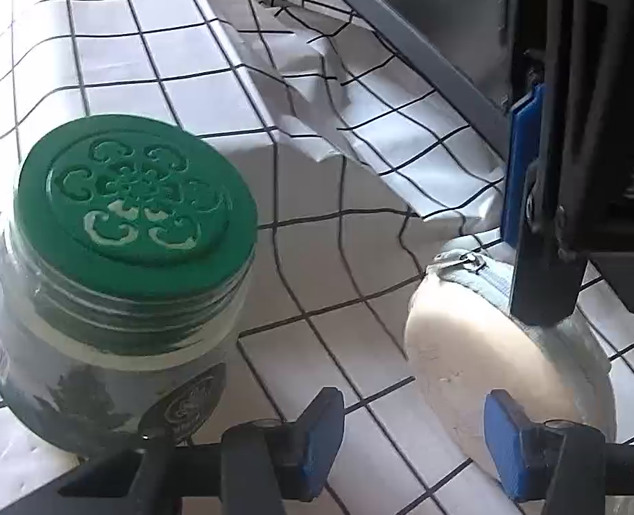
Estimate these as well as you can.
Find the depth of the green-lidded jar at (130, 226).
Options: 0.042 m | 0.026 m | 0.069 m | 0.112 m

0.112 m

How far is it from the green-lidded jar at (130, 226) over to the point at (121, 296)?
Options: 0.017 m | 0.028 m | 0.069 m | 0.044 m

0.017 m

closer one? the checked cloth at (61, 18) / the round white pouch at (477, 359)
Options: the round white pouch | the checked cloth

the round white pouch

